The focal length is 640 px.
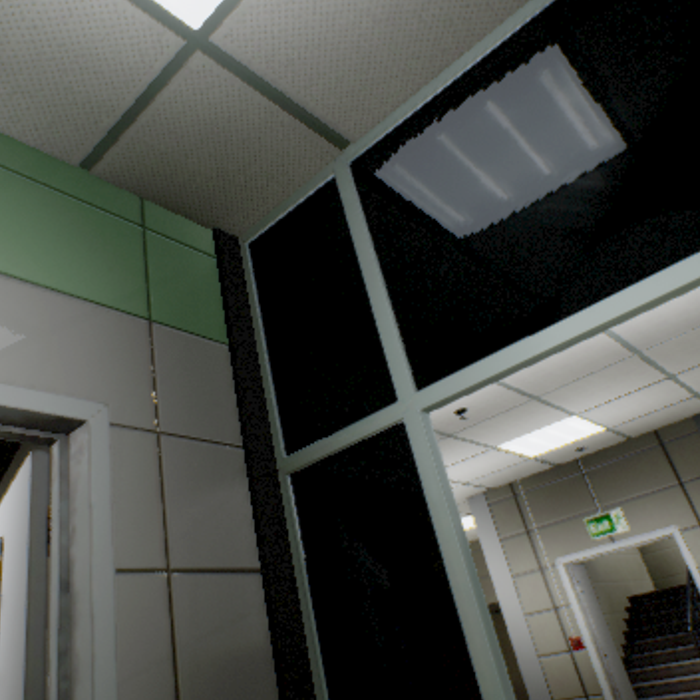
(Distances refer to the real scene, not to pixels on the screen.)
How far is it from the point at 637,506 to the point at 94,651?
25.9ft

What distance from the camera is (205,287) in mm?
2945

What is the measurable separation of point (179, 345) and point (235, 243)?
82 centimetres

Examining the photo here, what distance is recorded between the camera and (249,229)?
324cm

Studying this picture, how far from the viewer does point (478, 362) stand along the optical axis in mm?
2250

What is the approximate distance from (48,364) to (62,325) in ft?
0.60

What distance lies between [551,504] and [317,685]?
23.8ft

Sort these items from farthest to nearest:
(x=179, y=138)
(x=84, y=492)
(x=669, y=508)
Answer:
1. (x=669, y=508)
2. (x=179, y=138)
3. (x=84, y=492)

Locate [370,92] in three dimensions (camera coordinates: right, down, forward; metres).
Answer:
(0.07, -1.09, 2.66)

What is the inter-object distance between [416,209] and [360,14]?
762 millimetres

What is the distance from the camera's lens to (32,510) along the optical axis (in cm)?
208

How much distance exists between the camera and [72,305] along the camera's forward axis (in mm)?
2279

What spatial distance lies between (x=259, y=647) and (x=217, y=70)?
2.15 m

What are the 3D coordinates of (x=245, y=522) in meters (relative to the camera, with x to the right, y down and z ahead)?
(-0.42, 0.67, 2.49)

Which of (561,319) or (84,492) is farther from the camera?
(561,319)

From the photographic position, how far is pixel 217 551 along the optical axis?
2.32m

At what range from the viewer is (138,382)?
7.76ft

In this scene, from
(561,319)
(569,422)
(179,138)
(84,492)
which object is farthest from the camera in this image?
(569,422)

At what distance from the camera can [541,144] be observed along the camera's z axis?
2.33 meters

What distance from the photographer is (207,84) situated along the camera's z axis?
2422 mm

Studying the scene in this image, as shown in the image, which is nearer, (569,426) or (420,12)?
(420,12)

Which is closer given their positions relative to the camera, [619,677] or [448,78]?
[448,78]

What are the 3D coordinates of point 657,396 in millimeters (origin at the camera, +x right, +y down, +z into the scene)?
(3239, 477, 7269)
